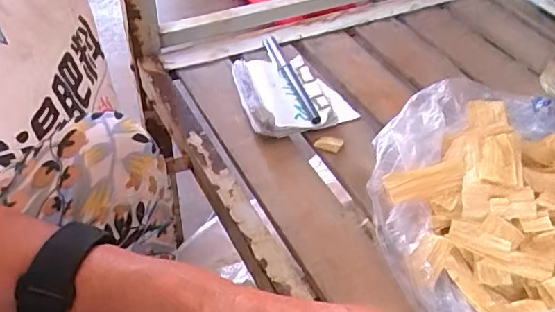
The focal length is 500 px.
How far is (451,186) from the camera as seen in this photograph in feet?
1.235

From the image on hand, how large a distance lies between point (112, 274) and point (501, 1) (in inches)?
24.50

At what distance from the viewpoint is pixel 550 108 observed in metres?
0.474

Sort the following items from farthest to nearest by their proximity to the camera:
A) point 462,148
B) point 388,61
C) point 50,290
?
point 388,61 > point 462,148 > point 50,290

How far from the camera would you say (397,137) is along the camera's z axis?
1.384 feet

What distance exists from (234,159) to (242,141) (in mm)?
21

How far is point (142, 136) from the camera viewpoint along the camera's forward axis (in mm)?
340

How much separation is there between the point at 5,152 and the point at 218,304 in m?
0.232

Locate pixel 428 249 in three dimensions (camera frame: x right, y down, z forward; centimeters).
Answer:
(10.8, 6.7, 35.5)

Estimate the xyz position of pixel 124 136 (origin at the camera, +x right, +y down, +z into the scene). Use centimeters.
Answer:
(-10.1, -1.3, 33.0)

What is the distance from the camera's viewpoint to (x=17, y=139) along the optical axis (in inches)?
14.47

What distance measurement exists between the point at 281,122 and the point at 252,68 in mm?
88

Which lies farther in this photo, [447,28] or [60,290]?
[447,28]

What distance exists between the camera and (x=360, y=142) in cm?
45.5

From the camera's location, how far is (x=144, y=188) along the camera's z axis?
331 mm

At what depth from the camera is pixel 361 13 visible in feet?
2.025

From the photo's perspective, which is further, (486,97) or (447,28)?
(447,28)

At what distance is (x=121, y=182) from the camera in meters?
0.317

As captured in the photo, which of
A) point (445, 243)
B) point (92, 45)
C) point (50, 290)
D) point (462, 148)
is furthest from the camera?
point (92, 45)

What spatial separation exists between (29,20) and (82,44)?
6.7cm

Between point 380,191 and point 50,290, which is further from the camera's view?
point 380,191

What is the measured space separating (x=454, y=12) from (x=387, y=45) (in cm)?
13.8

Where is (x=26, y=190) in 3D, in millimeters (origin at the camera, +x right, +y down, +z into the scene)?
(-153, 21, 304)
